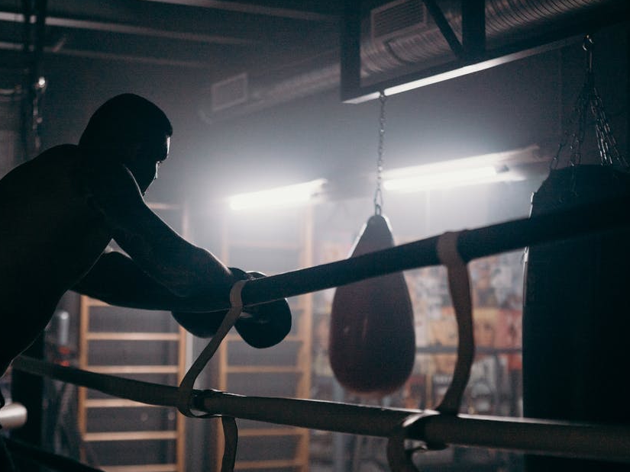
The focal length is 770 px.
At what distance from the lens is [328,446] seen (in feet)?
29.3

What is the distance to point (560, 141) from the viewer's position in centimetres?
371

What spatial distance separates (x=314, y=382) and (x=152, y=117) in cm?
653

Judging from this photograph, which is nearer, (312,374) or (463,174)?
(463,174)

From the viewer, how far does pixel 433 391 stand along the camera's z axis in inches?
319

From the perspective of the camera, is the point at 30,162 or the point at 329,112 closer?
the point at 30,162

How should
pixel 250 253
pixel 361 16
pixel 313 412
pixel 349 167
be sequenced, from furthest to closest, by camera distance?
pixel 250 253 → pixel 349 167 → pixel 361 16 → pixel 313 412

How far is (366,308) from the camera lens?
3358 millimetres

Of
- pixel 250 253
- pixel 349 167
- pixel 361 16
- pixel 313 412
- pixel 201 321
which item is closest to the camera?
pixel 313 412

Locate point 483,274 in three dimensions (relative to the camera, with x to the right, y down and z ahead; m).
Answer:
(1.87, 0.43, 8.66)

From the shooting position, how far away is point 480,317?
858 centimetres

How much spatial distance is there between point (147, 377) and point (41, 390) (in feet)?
17.0

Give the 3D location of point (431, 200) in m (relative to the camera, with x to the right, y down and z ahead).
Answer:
(1.47, -0.45, 9.75)

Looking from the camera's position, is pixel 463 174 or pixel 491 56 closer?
pixel 491 56

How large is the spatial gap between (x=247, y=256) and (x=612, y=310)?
5.82 metres

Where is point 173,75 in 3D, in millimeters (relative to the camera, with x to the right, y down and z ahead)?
(-1306, -1482, 7121)

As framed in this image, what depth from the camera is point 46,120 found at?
22.3 ft

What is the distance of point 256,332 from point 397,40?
2.66 metres

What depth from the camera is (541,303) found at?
1823 millimetres

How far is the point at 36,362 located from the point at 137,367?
5429 mm

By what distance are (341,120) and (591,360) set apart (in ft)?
13.0

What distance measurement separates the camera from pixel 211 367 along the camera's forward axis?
7.01 meters

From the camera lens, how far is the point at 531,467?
1558 mm
